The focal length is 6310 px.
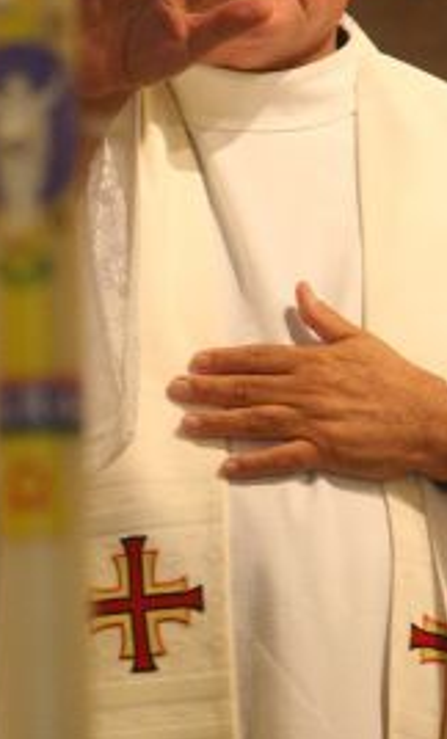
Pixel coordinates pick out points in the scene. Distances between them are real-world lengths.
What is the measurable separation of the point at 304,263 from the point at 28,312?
5306mm

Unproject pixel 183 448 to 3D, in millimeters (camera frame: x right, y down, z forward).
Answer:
(-45, 88, 7043)

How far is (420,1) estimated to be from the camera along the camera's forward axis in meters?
16.8

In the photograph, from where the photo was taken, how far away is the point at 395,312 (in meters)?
7.46

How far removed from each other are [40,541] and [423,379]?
4.87 metres

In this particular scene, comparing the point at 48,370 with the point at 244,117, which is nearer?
the point at 48,370

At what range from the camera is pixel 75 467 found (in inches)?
83.4

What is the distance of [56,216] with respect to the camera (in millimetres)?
2102

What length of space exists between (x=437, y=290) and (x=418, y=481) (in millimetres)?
460

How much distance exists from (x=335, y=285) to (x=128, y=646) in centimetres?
57

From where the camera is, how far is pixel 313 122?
765 centimetres

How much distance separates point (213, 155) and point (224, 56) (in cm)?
12

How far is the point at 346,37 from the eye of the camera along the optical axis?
25.9 feet

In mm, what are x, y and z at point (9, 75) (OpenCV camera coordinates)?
(-72, -98, 2116)

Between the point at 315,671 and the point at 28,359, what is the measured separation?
16.0ft

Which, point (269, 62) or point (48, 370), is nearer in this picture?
point (48, 370)

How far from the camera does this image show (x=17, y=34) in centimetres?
213

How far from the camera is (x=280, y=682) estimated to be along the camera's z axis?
6952 mm

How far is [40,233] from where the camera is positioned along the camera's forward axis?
2103mm

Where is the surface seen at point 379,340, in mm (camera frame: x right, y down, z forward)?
(174, -32, 7047)
